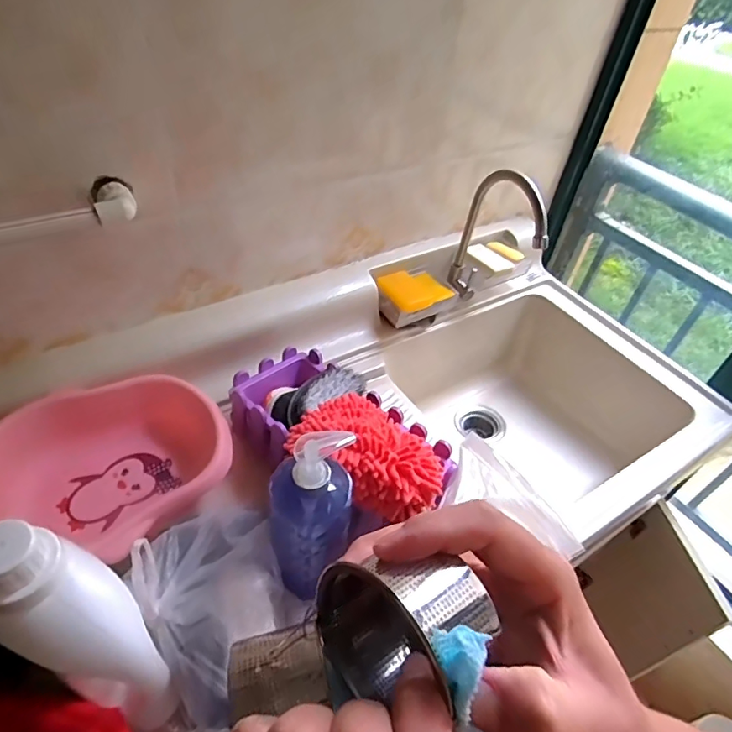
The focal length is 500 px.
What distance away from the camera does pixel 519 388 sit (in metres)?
1.142

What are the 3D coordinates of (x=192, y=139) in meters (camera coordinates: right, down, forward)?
(-0.231, -0.302, 0.664)

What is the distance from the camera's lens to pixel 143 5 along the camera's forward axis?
1.808 ft

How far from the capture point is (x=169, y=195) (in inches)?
26.80

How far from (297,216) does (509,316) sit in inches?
21.40

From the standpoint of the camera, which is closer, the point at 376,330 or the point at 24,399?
the point at 24,399

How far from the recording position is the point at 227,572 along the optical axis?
1.669ft

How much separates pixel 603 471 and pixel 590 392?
0.169 metres

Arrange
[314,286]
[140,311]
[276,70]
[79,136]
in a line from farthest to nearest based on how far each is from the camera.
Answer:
1. [314,286]
2. [140,311]
3. [276,70]
4. [79,136]

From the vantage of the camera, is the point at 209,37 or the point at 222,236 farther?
the point at 222,236

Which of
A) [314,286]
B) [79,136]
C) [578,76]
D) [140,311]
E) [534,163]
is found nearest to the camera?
[79,136]

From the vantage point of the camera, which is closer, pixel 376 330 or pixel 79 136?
pixel 79 136

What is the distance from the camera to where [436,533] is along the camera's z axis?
197 millimetres

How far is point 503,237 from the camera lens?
1.104m

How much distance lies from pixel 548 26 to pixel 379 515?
910mm

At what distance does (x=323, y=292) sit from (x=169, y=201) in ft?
1.039

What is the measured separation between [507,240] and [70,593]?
1.006 meters

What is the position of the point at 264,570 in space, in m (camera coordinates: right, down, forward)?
(-0.110, 0.223, 0.543)

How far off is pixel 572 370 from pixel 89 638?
0.968m

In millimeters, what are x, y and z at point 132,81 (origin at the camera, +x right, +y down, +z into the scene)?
(-275, -334, 584)

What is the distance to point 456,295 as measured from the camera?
993 mm

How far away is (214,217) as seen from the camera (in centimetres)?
75.1

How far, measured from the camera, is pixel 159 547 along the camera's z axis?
1.753ft
